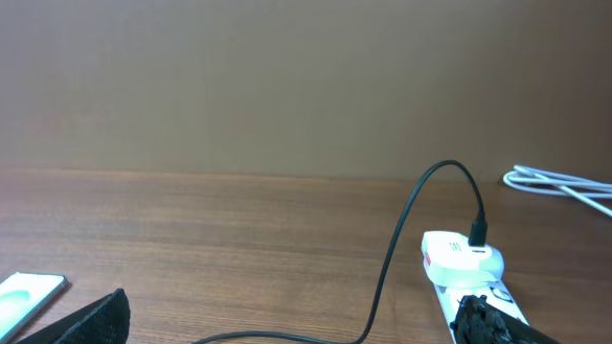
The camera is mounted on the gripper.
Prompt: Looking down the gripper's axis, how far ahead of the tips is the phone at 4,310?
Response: ~18.3 centimeters

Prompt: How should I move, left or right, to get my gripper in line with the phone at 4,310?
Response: Left

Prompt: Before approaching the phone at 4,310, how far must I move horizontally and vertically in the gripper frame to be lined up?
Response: Left: 29.2 centimeters, down: 18.2 centimeters

